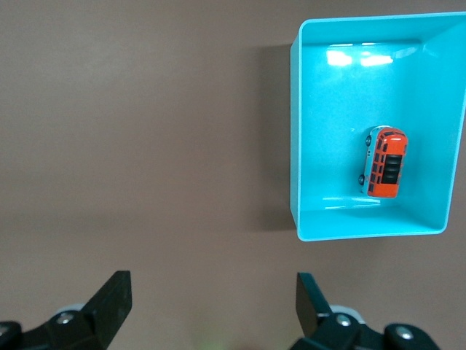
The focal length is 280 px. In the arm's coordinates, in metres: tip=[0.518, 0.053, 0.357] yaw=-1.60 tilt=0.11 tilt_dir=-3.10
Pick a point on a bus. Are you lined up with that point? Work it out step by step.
Bus: at (386, 161)
Where the gripper would land: (225, 165)
Offset right in the image ≈ 0.269 m
Offset up in the image ≈ 0.012 m
Image right, in the arm's axes = (cos(yaw), sin(yaw)) = (cos(-1.60), sin(-1.60)) = (-0.029, -1.000)
Image up, in the arm's axes = (-sin(yaw), cos(yaw)) = (1.000, -0.029)
Move = offset right × image right + offset up × image up = 0.269 × (-0.029, -1.000) + 0.012 × (1.000, -0.029) = (0.004, -0.269) m
Goal = tip + move = (0.518, 0.053) + (0.004, -0.269) = (0.522, -0.216) m
Length of the move = √(0.004² + (-0.269)²) = 0.269 m
Lined up (within 0.02 m)? 0.269 ≥ 0.02, so no
